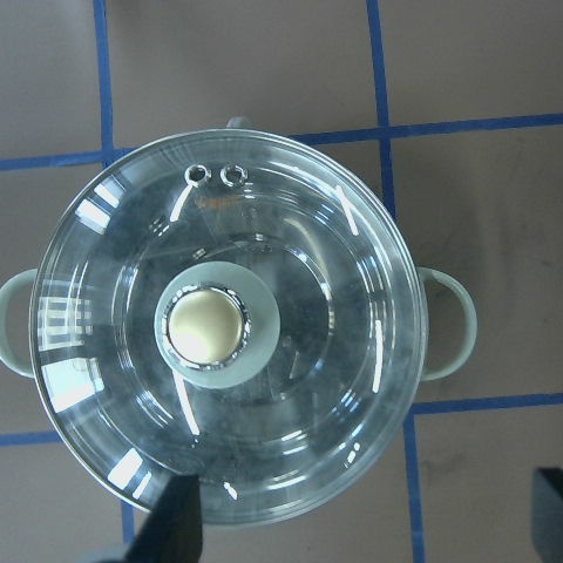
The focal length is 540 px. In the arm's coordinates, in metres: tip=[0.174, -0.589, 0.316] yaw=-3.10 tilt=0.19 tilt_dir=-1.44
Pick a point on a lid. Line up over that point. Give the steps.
Lid: at (229, 317)
Going straight down, the gripper lands at: (346, 392)
Error right in the image ~ -0.060 m
Error up in the image ~ 0.053 m
Image right, in the arm's axes = (cos(yaw), sin(yaw)) = (cos(-3.10), sin(-3.10)) = (-0.999, -0.042)
Image up, in the arm's axes = (-sin(yaw), cos(yaw)) = (0.042, -0.999)
Move = error right * image right + error up * image up = -0.060 * (-0.999, -0.042) + 0.053 * (0.042, -0.999) = (0.062, -0.050) m
Goal = tip + move = (0.174, -0.589) + (0.062, -0.050) = (0.236, -0.639) m
Length of the move = sqrt(0.062**2 + (-0.050)**2) = 0.080 m
Lined up before moving (within 0.02 m)? 0.080 >= 0.02, so no
